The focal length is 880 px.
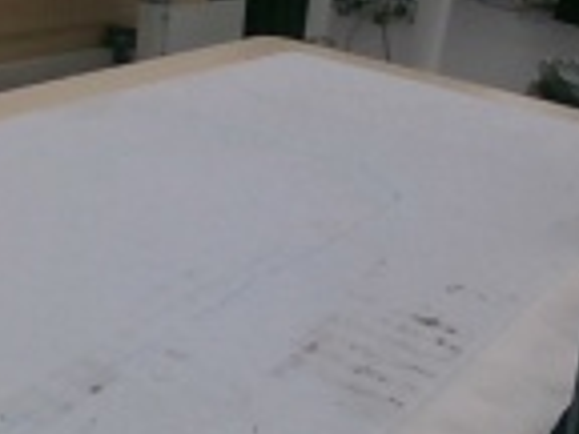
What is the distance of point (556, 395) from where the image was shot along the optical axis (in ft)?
0.924

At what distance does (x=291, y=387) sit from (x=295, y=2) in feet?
4.353

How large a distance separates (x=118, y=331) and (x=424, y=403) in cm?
10.0

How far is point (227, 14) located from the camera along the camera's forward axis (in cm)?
243.1

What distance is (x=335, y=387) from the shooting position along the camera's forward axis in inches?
10.66

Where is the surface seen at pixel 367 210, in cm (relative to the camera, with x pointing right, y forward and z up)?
(3.4, 40.6, 0.2)

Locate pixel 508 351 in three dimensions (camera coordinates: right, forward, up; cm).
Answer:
(7.3, 30.2, -4.6)

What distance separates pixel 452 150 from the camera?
504 millimetres

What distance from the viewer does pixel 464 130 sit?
0.545 metres

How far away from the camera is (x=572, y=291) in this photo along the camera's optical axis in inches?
13.81

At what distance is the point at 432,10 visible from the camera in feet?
7.689

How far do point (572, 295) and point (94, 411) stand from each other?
196 mm

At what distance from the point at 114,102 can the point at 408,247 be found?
0.220 metres

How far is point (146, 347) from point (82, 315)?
1.11 inches

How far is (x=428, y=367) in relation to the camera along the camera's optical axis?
289mm

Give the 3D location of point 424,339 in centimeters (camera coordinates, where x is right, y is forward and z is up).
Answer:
(4.5, 30.5, -4.3)

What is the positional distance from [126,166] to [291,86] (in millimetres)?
195

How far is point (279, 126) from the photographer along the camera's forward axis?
20.00 inches
